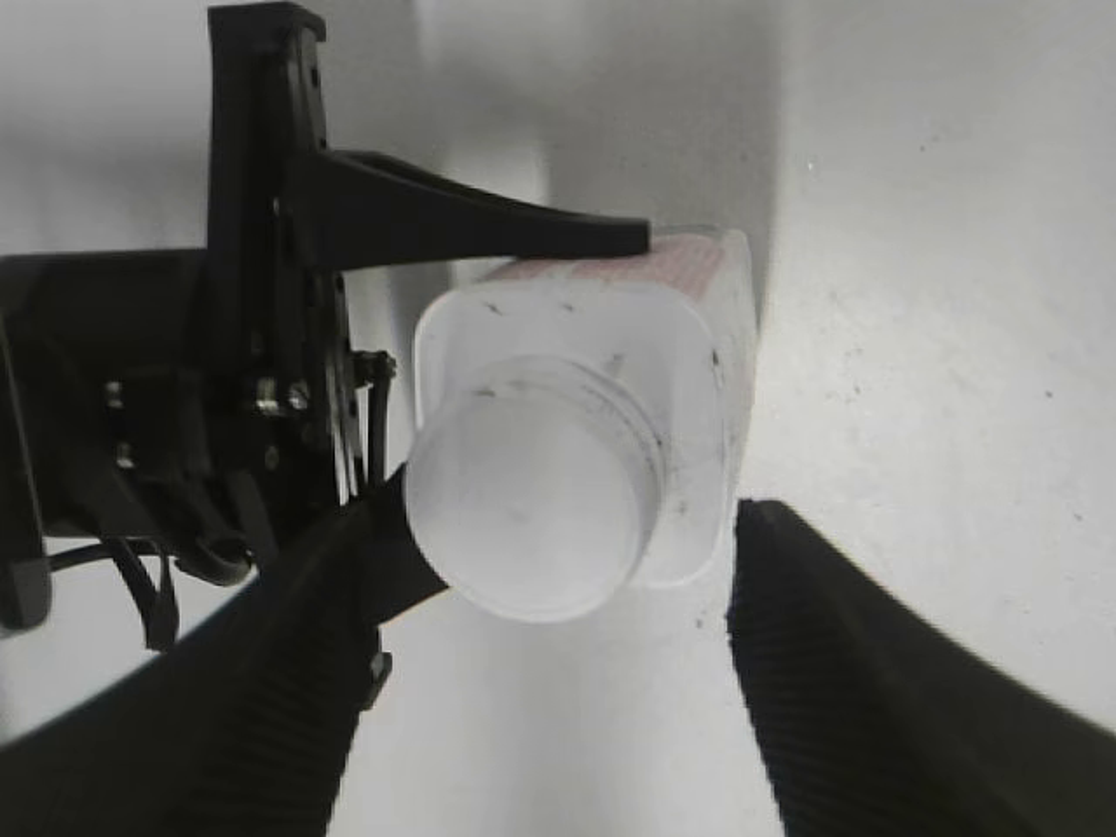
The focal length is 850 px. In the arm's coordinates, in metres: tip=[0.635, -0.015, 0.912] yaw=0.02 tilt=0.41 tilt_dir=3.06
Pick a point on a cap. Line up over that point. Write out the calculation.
Cap: pixel (525, 508)
Where the gripper would land: (553, 565)
Error right in the picture ≈ -0.004 m
Error up in the picture ≈ 0.008 m
Picture right, in the arm's axes = (cos(yaw), sin(yaw)) = (cos(0.02), sin(0.02)) = (1.000, 0.020)
Picture up, in the arm's axes = (-sin(yaw), cos(yaw)) = (-0.020, 1.000)
Move = error right * picture right + error up * picture up = -0.004 * (1.000, 0.020) + 0.008 * (-0.020, 1.000) = (-0.004, 0.008) m
Target = tip + move = (0.635, -0.015) + (-0.004, 0.008) = (0.631, -0.007) m
Distance to move = sqrt((-0.004)^2 + 0.008^2) = 0.009 m
Already lined up (within 0.02 m)? 0.009 < 0.02, so yes
